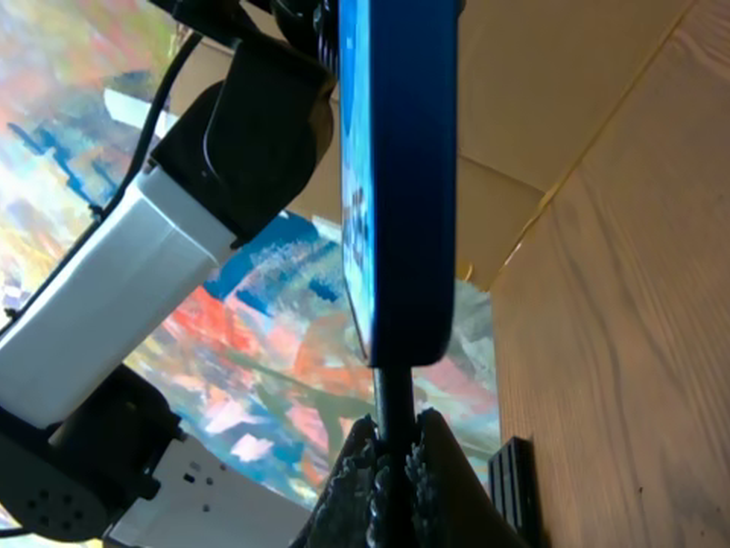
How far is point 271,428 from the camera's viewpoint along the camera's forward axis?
1249 mm

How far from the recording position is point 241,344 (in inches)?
42.47

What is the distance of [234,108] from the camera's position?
0.207 metres

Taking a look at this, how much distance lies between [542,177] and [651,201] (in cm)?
24.3

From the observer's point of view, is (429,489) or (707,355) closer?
(429,489)

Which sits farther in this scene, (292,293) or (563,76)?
(292,293)

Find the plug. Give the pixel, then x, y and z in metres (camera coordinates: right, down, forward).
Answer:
(393, 399), at (0.005, 0.021, 0.081)

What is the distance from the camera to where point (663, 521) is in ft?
1.136

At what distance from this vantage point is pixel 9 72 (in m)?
0.785

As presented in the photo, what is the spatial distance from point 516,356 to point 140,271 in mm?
542

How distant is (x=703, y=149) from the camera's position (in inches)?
17.97

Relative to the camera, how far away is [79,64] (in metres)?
0.759

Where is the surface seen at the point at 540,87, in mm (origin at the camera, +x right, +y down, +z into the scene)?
(241, -255, 663)

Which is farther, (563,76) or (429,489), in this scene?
(563,76)

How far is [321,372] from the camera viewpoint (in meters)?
1.094

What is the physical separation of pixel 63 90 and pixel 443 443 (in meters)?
0.916

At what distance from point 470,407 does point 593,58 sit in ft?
2.373

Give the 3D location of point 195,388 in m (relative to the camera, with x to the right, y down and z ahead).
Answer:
(-0.402, 0.274, 1.191)
